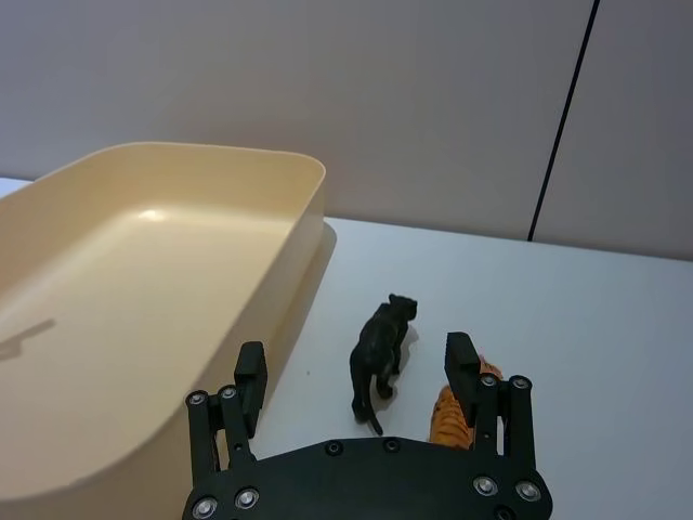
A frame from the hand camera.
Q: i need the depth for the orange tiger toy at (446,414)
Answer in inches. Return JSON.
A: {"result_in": 8.6}
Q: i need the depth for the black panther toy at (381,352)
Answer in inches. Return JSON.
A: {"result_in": 10.1}
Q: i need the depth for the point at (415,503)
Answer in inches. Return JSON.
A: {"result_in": 3.8}
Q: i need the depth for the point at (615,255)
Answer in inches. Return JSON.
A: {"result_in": 16.6}
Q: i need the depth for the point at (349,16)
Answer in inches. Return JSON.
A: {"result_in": 14.3}
